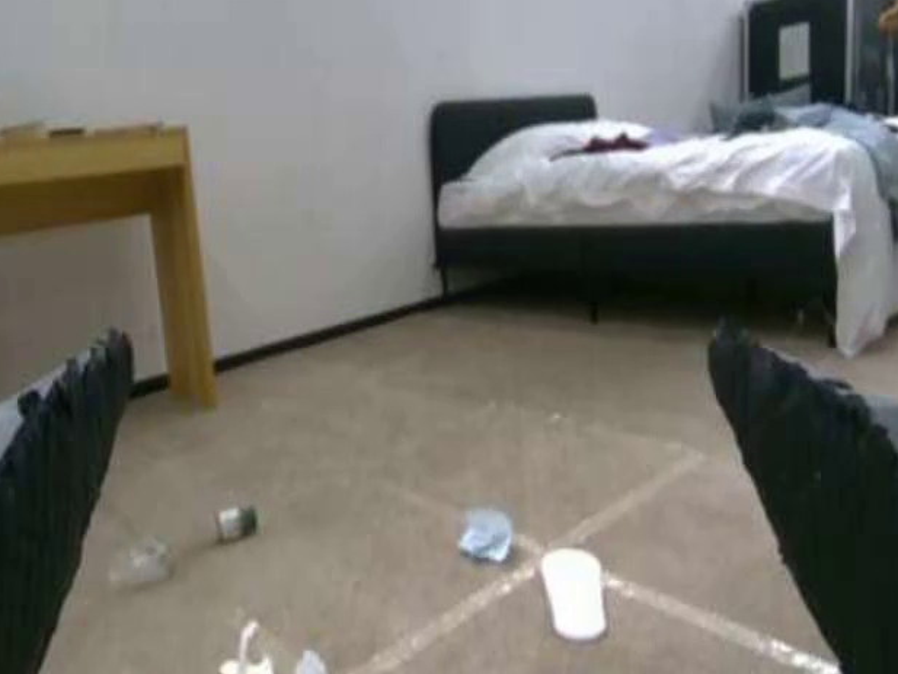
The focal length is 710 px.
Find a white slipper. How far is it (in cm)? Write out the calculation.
Pixel: (572, 575)
Opposite edges: (547, 597), (602, 592)
Size in pixels = sqrt((602 - 547)^2 + (597 - 592)^2) = 55 px
True size ≈ 9.5 cm
Distance = focal length * true size / size in pixels = 710 * 9.5 / 55 = 122.6 cm
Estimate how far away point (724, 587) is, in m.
1.21
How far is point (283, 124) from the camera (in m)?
3.19
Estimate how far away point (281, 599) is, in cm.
135.8
